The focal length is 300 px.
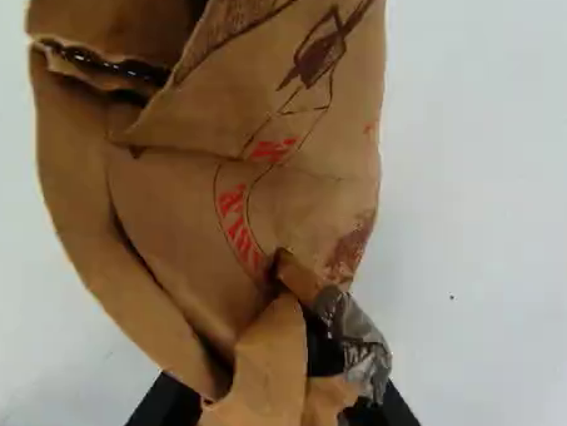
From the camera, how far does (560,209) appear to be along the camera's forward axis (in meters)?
0.446

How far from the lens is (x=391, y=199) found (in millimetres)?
427

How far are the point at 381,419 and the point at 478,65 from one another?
1.563 ft

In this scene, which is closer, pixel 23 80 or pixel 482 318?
pixel 23 80

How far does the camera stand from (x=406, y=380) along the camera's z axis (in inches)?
18.16

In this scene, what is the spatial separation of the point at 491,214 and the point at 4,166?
2.246 ft

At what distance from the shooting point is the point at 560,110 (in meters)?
0.430

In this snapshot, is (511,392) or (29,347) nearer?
(29,347)

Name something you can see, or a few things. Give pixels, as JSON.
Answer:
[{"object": "grocery bag", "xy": [168, 233]}]

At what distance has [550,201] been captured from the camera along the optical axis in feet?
1.456

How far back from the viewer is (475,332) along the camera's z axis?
0.460m

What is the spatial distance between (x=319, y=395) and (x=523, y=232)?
1.582 ft

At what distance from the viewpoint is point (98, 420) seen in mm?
437

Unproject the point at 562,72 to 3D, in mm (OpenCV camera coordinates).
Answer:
(390, -197, 424)

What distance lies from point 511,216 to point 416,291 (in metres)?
0.175

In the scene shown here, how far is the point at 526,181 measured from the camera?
438 millimetres

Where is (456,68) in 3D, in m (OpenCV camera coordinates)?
(0.234, -0.196, 0.413)
